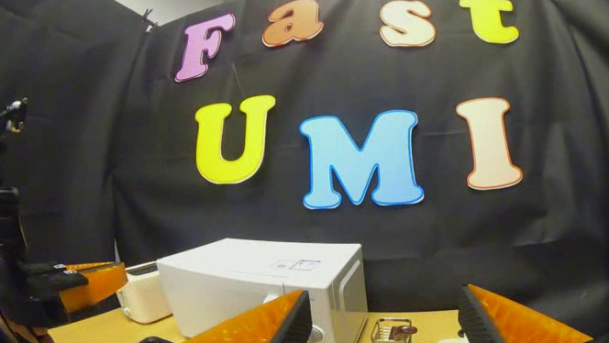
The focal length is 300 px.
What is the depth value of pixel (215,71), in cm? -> 102.5 centimeters
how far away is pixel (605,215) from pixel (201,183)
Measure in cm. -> 124.3 centimeters
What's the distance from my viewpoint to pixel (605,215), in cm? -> 45.1 centimeters
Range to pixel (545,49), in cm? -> 61.6 centimeters
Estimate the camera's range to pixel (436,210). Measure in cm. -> 73.2 centimeters
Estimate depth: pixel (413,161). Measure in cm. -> 77.1 centimeters
